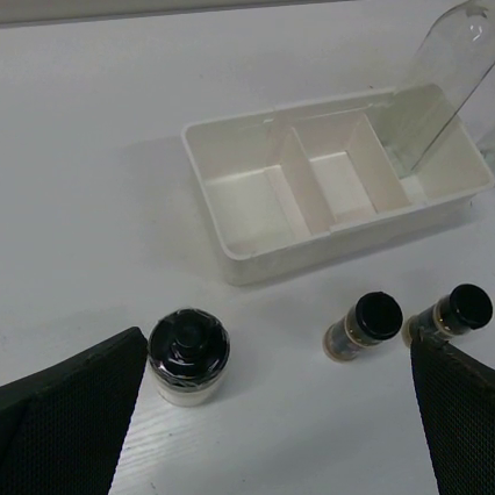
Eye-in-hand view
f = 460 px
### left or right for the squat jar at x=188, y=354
left

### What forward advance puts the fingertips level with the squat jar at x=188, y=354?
around 0.08 metres

